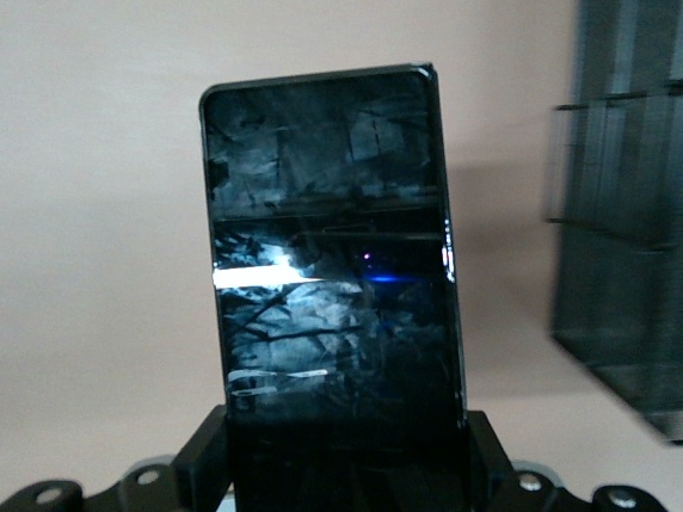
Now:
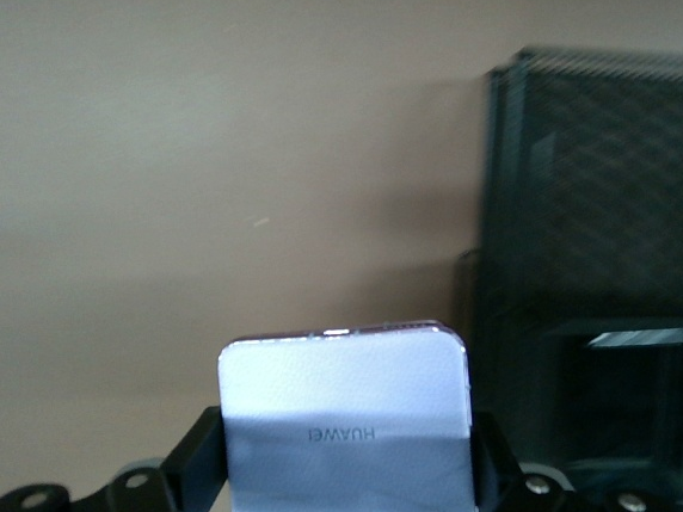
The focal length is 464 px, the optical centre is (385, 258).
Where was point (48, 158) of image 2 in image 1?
[139, 10]
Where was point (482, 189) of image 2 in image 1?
[575, 40]
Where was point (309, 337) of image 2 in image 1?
moved
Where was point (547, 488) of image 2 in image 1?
on the gripper
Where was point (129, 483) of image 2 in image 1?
on the gripper
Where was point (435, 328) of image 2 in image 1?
moved
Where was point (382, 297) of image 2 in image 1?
[479, 156]
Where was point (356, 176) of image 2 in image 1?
[453, 27]
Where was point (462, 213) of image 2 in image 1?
[556, 65]
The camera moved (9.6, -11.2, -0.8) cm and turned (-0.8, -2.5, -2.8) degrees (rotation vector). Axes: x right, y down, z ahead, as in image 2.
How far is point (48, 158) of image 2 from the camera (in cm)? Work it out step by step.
In image 1: (139, 10)
Lens distortion: small
Corrected for the turn = (139, 10) rotated by (0.8, 2.5, 2.8) degrees = (175, -4)
Disparity in y = -4 - 158 = -162 px
Pixels from centre = -4 - 258 = -262 px
Depth = (focal length · move down - pixels from centre · move ahead) / disparity = (464 · (-11.2) - (-262) · (-0.8)) / (-162) = (-5196.8 - 209.6) / (-162) = -5406.4 / (-162) = 33.4 cm
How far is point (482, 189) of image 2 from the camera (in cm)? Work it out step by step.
In image 1: (575, 40)
Lens distortion: small
Corrected for the turn = (575, 40) rotated by (0.8, 2.5, 2.8) degrees = (611, 38)
Disparity in y = 38 - 189 = -151 px
Pixels from centre = 38 - 258 = -220 px
Depth = (focal length · move down - pixels from centre · move ahead) / disparity = (464 · (-11.2) - (-220) · (-0.8)) / (-151) = (-5196.8 - 176) / (-151) = -5372.8 / (-151) = 35.6 cm
